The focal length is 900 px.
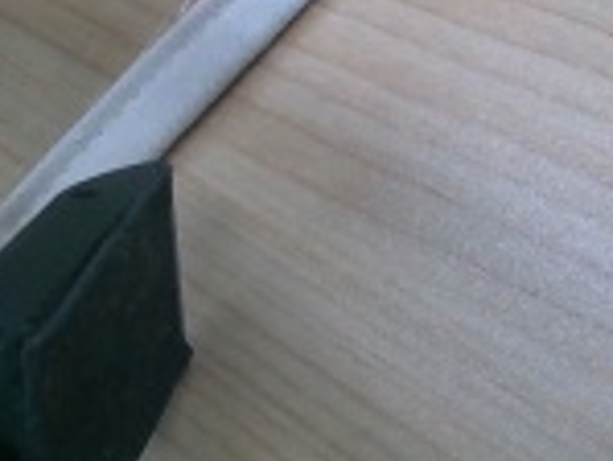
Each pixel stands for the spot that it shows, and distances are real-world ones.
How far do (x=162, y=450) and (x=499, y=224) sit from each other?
0.156ft

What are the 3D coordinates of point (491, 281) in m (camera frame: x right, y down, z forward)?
(0.023, 0.006, 0.108)

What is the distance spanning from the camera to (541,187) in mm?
112

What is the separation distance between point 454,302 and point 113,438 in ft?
0.152

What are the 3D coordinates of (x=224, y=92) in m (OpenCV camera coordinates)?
(-0.011, -0.019, 0.125)

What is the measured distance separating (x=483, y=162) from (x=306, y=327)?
3.1 cm

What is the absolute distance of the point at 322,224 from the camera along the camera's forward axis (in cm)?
11.4

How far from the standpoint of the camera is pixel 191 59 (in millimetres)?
126

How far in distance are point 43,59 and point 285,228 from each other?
4.5 cm

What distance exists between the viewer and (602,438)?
0.325ft

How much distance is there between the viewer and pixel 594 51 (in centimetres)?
12.0

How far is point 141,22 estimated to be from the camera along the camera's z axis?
13.1 centimetres

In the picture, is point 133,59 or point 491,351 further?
point 133,59

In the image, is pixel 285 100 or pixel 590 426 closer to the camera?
pixel 590 426

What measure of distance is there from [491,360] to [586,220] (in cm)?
2.2

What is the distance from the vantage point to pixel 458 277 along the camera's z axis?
0.109 m

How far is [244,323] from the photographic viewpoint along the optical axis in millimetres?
110

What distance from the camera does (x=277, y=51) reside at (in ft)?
0.413

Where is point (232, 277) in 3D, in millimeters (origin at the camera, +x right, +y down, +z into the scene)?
(-9, 6, 112)

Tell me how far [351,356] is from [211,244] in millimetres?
23

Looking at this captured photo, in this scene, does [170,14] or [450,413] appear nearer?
[450,413]
